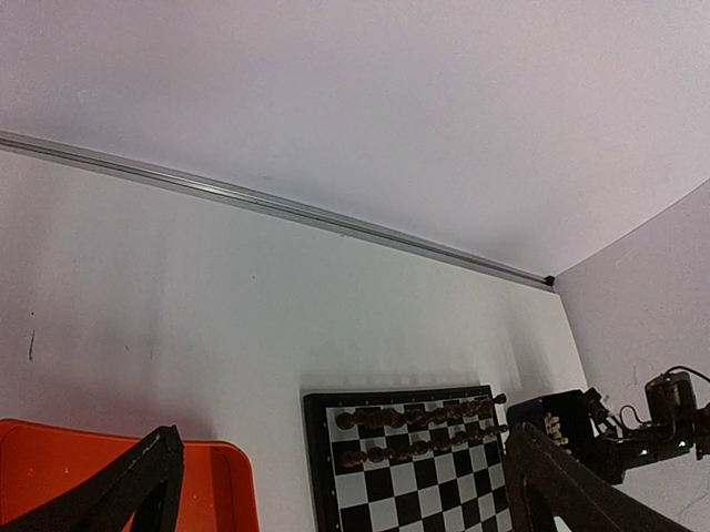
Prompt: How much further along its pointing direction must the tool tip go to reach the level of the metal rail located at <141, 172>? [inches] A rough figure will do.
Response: 12 in

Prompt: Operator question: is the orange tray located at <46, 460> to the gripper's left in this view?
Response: yes

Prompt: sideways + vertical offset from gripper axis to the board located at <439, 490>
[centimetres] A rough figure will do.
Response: 10 cm right, 28 cm down

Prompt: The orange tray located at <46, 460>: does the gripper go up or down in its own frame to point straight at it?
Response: down

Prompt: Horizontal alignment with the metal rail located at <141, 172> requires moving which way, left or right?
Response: left

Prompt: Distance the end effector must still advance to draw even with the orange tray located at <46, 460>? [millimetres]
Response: 43 mm

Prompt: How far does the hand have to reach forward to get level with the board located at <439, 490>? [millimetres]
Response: 145 mm

